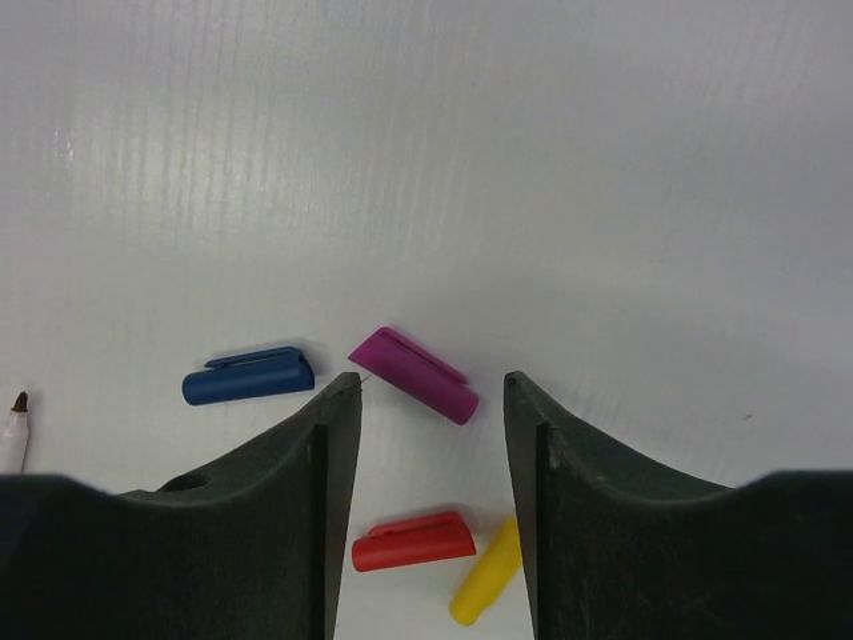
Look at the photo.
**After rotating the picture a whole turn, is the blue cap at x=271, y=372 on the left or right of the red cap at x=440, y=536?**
Left

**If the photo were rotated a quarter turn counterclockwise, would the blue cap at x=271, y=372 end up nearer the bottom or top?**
Bottom

